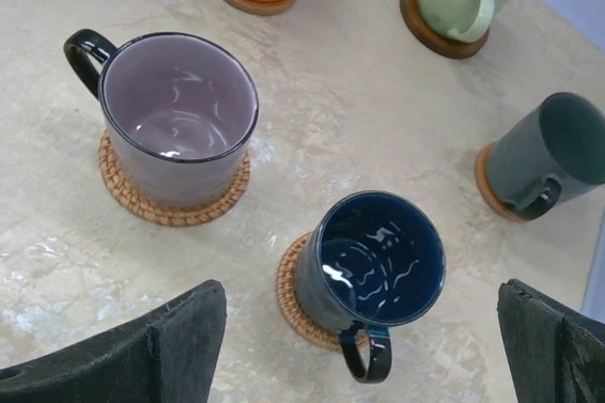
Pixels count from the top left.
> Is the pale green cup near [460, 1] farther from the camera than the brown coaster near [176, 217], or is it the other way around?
pale green cup
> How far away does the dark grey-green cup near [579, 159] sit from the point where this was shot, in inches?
16.9
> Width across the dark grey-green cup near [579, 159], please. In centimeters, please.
8.0
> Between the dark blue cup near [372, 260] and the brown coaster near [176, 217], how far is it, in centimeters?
15.1
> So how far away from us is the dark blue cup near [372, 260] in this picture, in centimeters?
37.3
